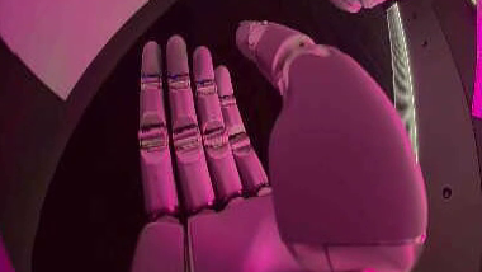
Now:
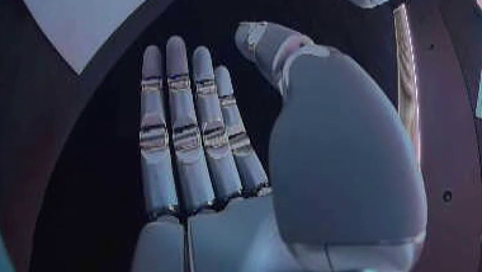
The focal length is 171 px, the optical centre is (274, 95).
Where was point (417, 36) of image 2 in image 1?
[410, 34]
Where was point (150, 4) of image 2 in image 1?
[133, 23]
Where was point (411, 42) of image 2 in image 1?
[405, 41]
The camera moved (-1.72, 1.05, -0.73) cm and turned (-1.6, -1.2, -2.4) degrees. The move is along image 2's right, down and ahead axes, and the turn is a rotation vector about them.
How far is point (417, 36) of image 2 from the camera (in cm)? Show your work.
In image 1: (410, 34)
Lens distortion: too large to triangulate
Depth ≈ 154.2 cm
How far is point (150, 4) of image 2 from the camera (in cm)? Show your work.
In image 1: (133, 23)
Lens distortion: too large to triangulate
Depth ≈ 22.3 cm
